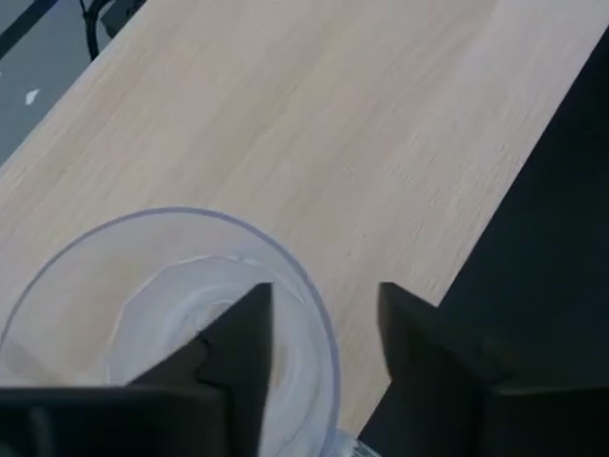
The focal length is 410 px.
The straight-line distance between the surface at (209, 43) and the surface at (41, 33) is 1543 millimeters.
The straight-line distance between the surface at (458, 243) and the surface at (437, 107) is 64 millimeters.
The straight-line distance between the surface at (371, 123) and the surface at (70, 239) is 146 millimeters.
Comparing the surface at (41, 33) with the surface at (371, 123), the nearer to the camera is the surface at (371, 123).
The distance from the camera to the surface at (209, 43) is 203 millimeters.
Along the camera's viewing axis, the surface at (166, 62) is 200 millimeters out.
As far as I can tell, the surface at (437, 107) is 192 millimeters from the camera.
